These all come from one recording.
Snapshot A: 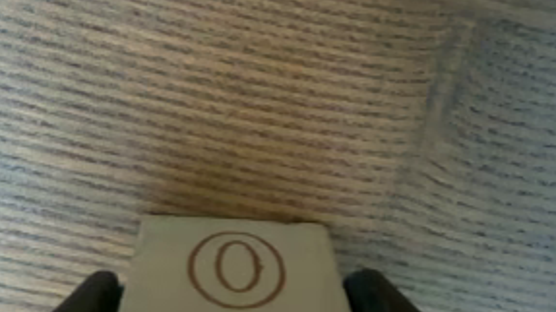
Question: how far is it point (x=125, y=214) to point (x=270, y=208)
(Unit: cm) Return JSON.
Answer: {"result_cm": 2.4}

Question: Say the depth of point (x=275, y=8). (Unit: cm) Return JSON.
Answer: {"result_cm": 9.4}

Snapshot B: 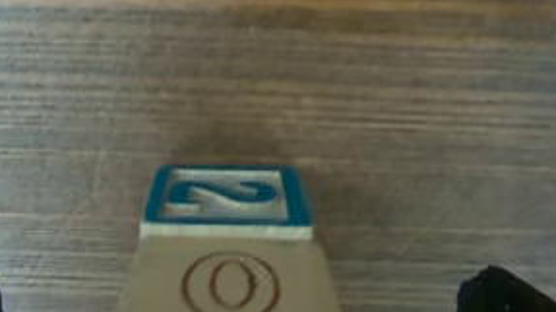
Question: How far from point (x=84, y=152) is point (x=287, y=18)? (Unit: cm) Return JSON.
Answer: {"result_cm": 5.1}

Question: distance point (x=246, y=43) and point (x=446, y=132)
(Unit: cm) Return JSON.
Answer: {"result_cm": 4.6}

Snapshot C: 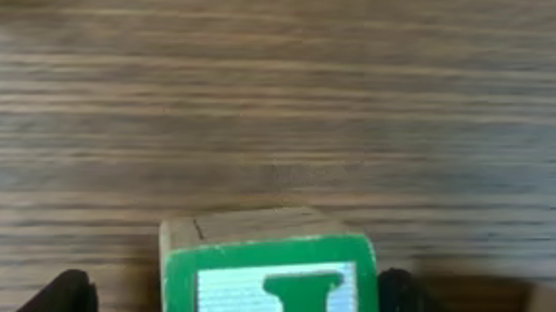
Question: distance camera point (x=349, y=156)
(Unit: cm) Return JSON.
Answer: {"result_cm": 12.3}

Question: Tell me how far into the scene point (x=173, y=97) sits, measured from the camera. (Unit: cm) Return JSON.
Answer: {"result_cm": 11.6}

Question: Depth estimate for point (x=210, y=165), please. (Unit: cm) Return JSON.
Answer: {"result_cm": 11.8}

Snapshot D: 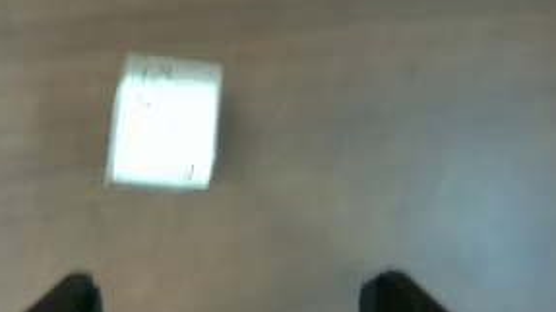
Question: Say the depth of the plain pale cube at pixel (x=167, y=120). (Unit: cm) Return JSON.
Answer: {"result_cm": 19.0}

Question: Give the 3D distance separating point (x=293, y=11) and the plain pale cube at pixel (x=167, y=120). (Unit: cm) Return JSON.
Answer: {"result_cm": 7.6}

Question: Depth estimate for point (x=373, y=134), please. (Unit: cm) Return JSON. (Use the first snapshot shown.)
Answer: {"result_cm": 10.3}

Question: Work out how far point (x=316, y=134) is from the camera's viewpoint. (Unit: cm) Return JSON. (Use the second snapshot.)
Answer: {"result_cm": 13.2}

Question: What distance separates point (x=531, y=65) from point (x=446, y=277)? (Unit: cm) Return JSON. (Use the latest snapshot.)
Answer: {"result_cm": 9.8}

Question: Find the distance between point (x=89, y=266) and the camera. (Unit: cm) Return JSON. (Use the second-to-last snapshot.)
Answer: {"result_cm": 11.5}

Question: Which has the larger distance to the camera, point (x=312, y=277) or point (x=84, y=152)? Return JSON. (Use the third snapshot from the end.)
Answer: {"result": "point (x=84, y=152)"}

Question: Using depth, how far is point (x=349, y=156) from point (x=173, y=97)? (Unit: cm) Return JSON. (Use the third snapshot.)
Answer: {"result_cm": 3.5}

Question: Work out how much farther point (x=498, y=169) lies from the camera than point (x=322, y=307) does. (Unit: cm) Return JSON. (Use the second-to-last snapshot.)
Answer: {"result_cm": 4.3}

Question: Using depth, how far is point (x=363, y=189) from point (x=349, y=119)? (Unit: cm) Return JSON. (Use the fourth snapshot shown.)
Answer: {"result_cm": 2.6}

